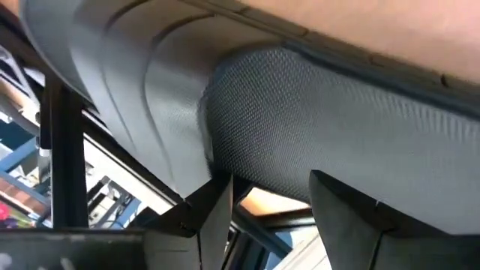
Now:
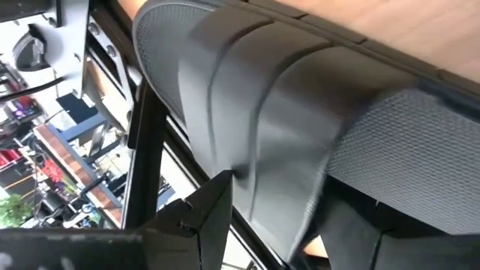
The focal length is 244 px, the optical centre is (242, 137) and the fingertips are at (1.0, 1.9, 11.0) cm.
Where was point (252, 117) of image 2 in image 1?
[140, 90]
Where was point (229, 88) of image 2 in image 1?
[116, 65]
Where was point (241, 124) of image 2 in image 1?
[135, 98]
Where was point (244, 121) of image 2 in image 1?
[136, 94]
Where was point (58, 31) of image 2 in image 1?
out of view
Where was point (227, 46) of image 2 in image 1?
[109, 25]
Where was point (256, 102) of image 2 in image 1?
[140, 75]
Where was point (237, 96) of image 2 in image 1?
[124, 72]
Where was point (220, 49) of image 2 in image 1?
[104, 29]
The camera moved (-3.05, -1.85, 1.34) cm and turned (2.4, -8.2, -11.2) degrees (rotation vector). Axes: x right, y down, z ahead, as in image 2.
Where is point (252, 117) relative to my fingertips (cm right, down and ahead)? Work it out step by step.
In image 1: (140, 90)
Lens distortion: small
Without the rotation = (140, 90) rotated by (-2.4, 8.2, 11.2) degrees = (189, 88)
Disparity in x = 189 - 252 = -63 px
Pixels from centre = 189 - 242 = -53 px
Depth = (focal length × move right - pixels from centre × move ahead) / disparity = (244 × (-3.05) - (-53) × 1.34) / (-63) = (-744.2 - (-71.02)) / (-63) = -673.18 / (-63) = 10.7 cm
Right of the camera = (x - centre x) × depth / focal length = (252 - 242) × 10.7 / 244 = 0.4 cm
Down from the camera = (y - centre y) × depth / focal length = (117 - 137) × 10.7 / 244 = -0.9 cm
Offset = (right, down, depth) - fingertips = (0.4, -0.9, 10.7) - (1.0, 1.9, 11.0) = (-0.6, -2.8, -0.3) cm
Between the fingers? no
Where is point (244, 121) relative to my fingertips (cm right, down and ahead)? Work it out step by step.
In image 1: (136, 94)
Lens distortion: small
Without the rotation = (136, 94) rotated by (-2.4, 8.2, 11.2) degrees = (184, 91)
Disparity in x = 184 - 244 = -60 px
Pixels from centre = 184 - 242 = -58 px
Depth = (focal length × move right - pixels from centre × move ahead) / disparity = (244 × (-3.05) - (-58) × 1.34) / (-60) = (-744.2 - (-77.72)) / (-60) = -666.48 / (-60) = 11.1 cm
Right of the camera = (x - centre x) × depth / focal length = (244 - 242) × 11.1 / 244 = 0.1 cm
Down from the camera = (y - centre y) × depth / focal length = (121 - 137) × 11.1 / 244 = -0.7 cm
Offset = (right, down, depth) - fingertips = (0.1, -0.7, 11.1) - (1.0, 1.9, 11.0) = (-0.9, -2.6, 0.1) cm
Between the fingers? no
